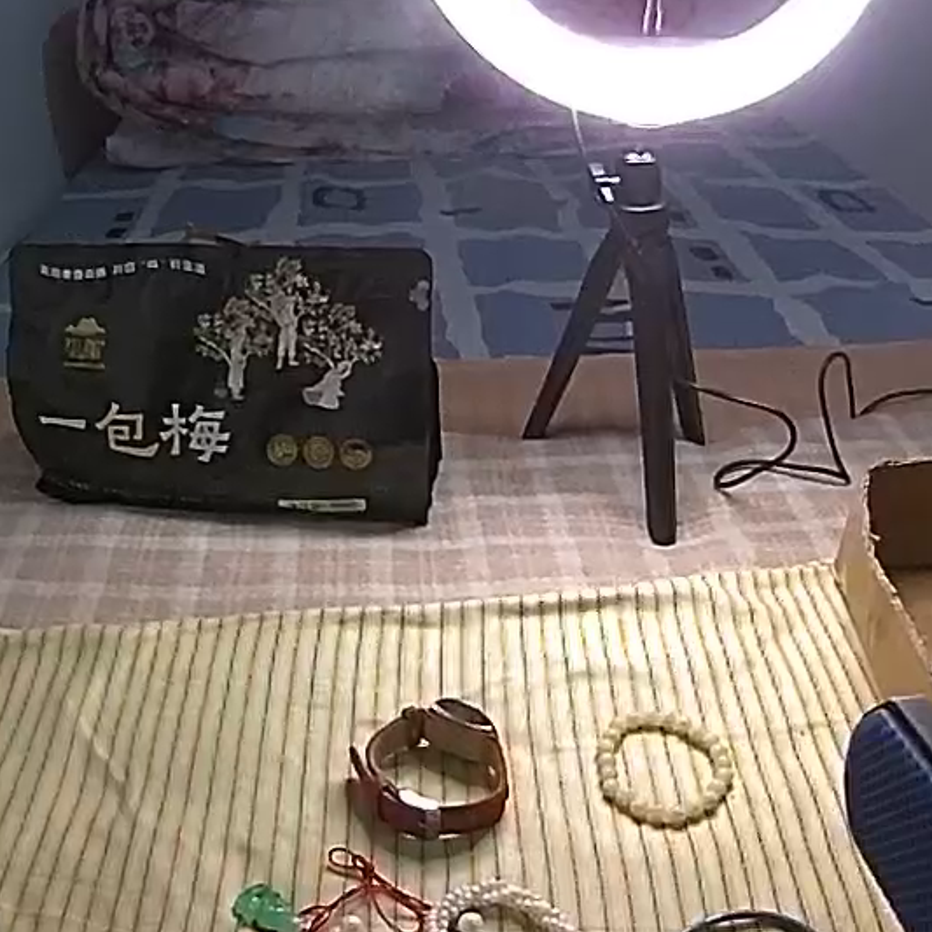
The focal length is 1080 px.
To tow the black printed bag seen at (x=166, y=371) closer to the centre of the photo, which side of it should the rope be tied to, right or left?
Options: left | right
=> right
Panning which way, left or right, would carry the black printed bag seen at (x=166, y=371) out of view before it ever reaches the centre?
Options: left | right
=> right
